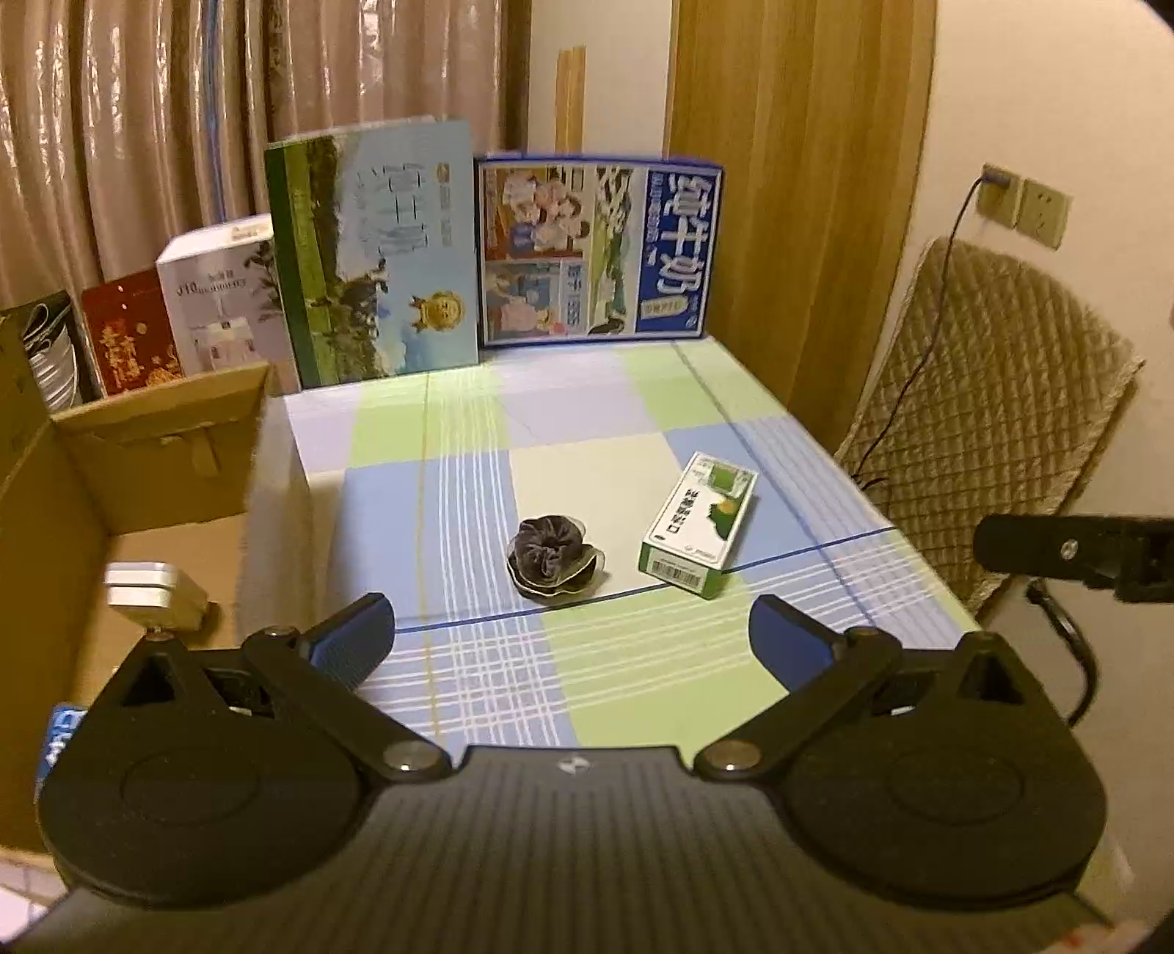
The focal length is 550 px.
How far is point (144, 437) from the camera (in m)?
0.322
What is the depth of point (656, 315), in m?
0.646
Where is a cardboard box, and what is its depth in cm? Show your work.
Position in the image: (687, 548)
Edge pixels: (660, 510), (736, 537)
Apparent span = √((736 - 660)² + (537 - 510)²) = 81 px
Actual span ≈ 5.6 cm
Distance = focal length × actual span / apparent span = 550 × 5.6 / 81 = 38.0 cm
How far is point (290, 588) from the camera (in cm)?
27.3
